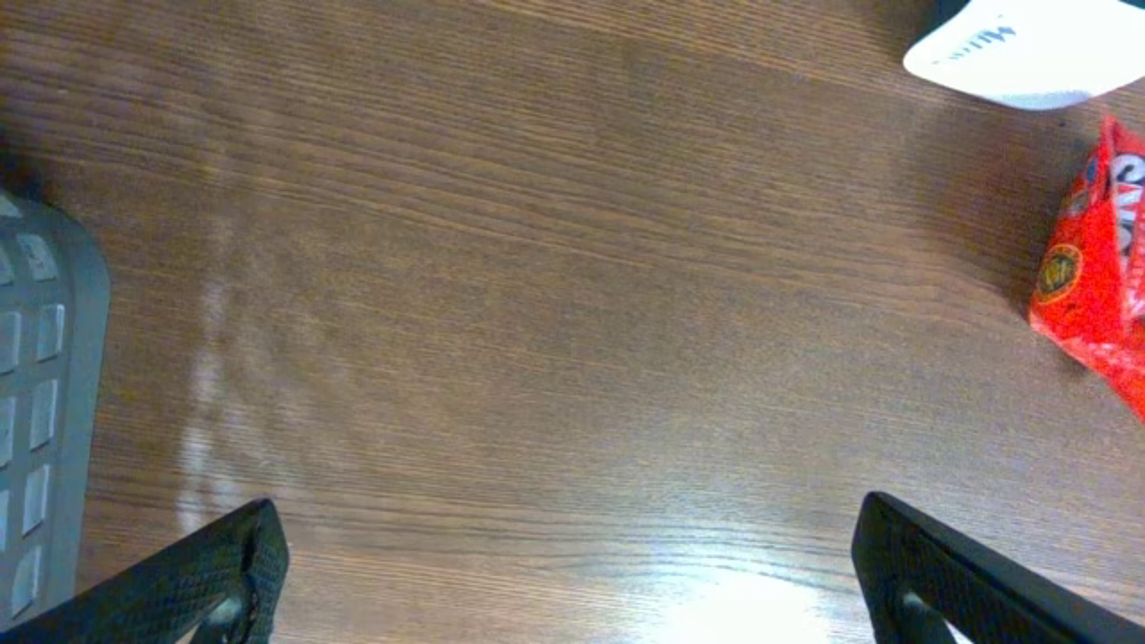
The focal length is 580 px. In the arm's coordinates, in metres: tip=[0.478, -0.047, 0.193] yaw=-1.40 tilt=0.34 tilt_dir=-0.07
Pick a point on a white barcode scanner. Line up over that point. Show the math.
White barcode scanner: at (1034, 54)
Spot straight below the gripper: (539, 340)
Error right in the picture ≈ 0.212 m
Error up in the picture ≈ 0.132 m
Picture right, in the arm's axes = (cos(yaw), sin(yaw)) = (cos(-1.40), sin(-1.40)) = (0.170, -0.985)
Picture up, in the arm's axes = (-sin(yaw), cos(yaw)) = (0.985, 0.170)
Move = error right · picture right + error up · picture up = 0.212 · (0.170, -0.985) + 0.132 · (0.985, 0.170) = (0.166, -0.186) m
Target = tip + move = (0.478, -0.047) + (0.166, -0.186) = (0.644, -0.233) m
Distance to move = √(0.166² + (-0.186)²) = 0.249 m
Lined up already (within 0.02 m)? 0.249 ≥ 0.02, so no
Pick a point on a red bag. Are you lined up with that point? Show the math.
Red bag: at (1086, 306)
Spot straight below the gripper: (539, 340)
Error right in the picture ≈ 0.270 m
Error up in the picture ≈ 0.021 m
Picture right, in the arm's axes = (cos(yaw), sin(yaw)) = (cos(-1.40), sin(-1.40)) = (0.170, -0.985)
Picture up, in the arm's axes = (-sin(yaw), cos(yaw)) = (0.985, 0.170)
Move = error right · picture right + error up · picture up = 0.270 · (0.170, -0.985) + 0.021 · (0.985, 0.170) = (0.067, -0.262) m
Target = tip + move = (0.478, -0.047) + (0.067, -0.262) = (0.545, -0.309) m
Distance to move = √(0.067² + (-0.262)²) = 0.270 m
Lined up (within 0.02 m)? 0.270 ≥ 0.02, so no
